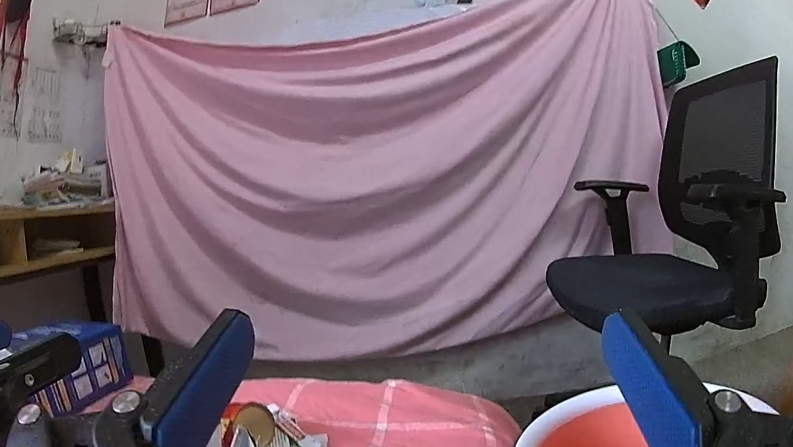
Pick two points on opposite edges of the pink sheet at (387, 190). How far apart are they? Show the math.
Physical size ≈ 93.3 cm
Edge pixels: (365, 38), (412, 352)
Size in pixels = sqrt((412 - 365)^2 + (352 - 38)^2) = 317 px
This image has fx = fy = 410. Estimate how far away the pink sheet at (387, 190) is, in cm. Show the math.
Depth = focal length * physical size / size in pixels = 410 * 93.3 / 317 = 120.7 cm
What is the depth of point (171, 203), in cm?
110.2
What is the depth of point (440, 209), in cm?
114.9
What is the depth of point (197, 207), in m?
1.10
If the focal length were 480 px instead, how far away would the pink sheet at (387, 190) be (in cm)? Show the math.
Depth = focal length * physical size / size in pixels = 480 * 93.3 / 317 = 141.3 cm
